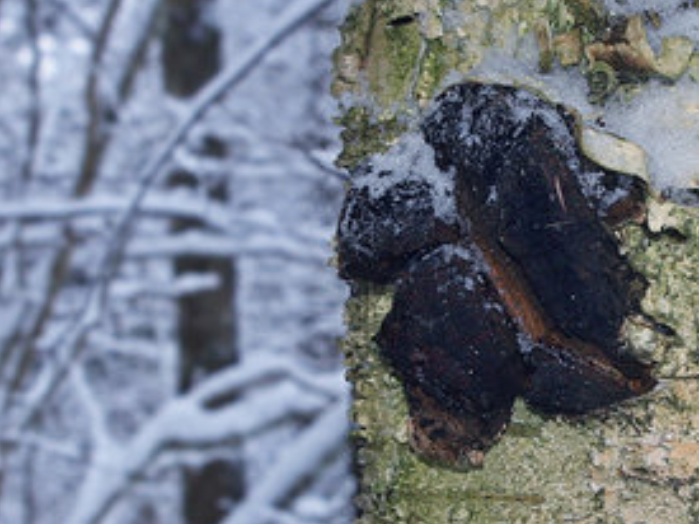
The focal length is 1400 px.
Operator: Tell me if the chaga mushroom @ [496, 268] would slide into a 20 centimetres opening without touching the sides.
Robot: Yes.
